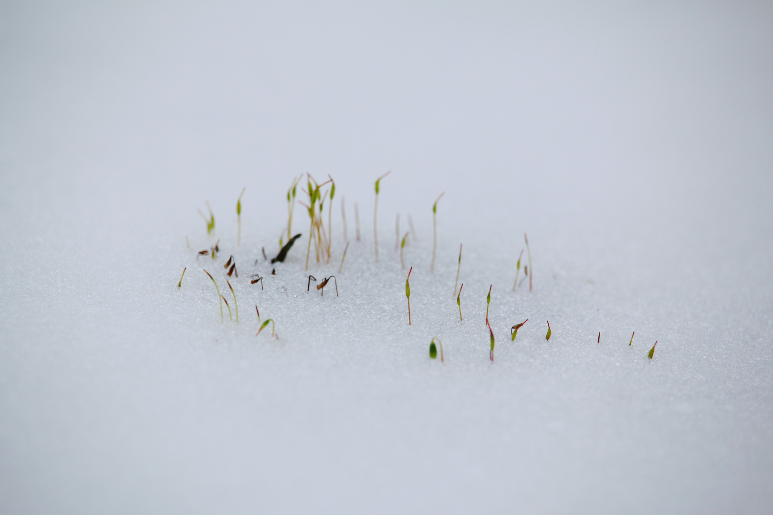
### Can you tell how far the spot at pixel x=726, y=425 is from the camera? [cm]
9.3

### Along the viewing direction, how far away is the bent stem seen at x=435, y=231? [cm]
12.9

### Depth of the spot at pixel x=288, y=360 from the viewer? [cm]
9.8

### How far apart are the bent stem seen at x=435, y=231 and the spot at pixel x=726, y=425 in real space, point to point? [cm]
6.2

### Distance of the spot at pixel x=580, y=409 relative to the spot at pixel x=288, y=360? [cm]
4.5

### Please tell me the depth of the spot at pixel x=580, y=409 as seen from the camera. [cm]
9.4

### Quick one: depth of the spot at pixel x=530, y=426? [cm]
9.0

